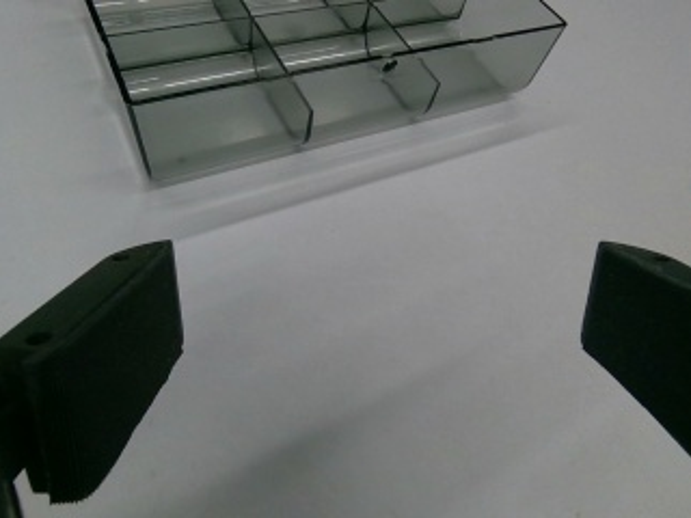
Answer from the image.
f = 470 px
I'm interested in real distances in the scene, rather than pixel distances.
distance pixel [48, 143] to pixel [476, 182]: 17.2 centimetres
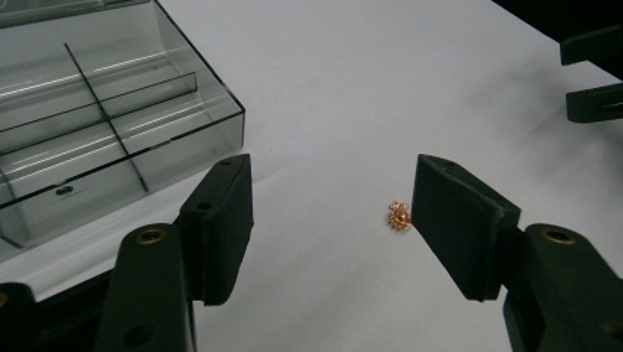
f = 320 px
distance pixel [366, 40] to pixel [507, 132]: 15.3 centimetres
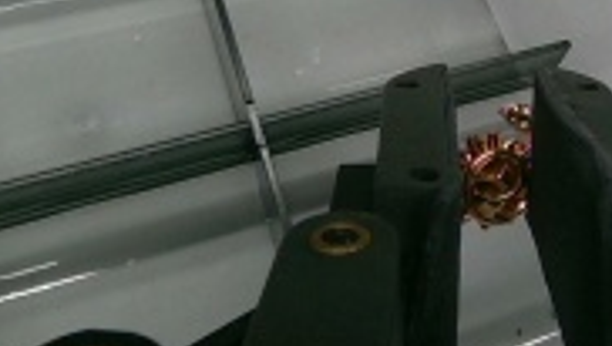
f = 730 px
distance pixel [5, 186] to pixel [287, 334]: 8.4 centimetres
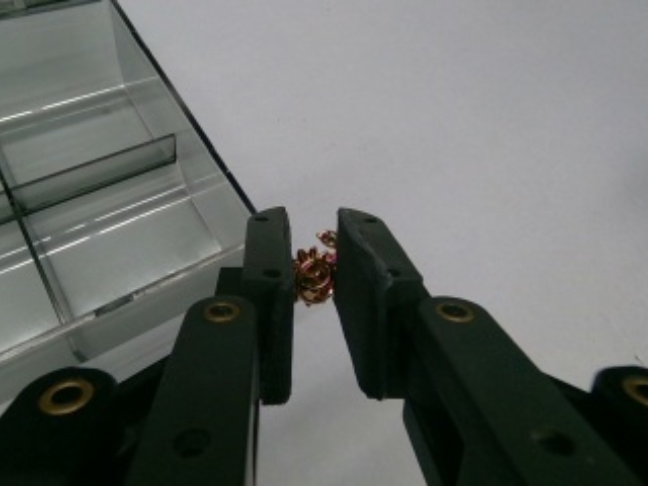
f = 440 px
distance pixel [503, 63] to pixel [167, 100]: 21.3 centimetres
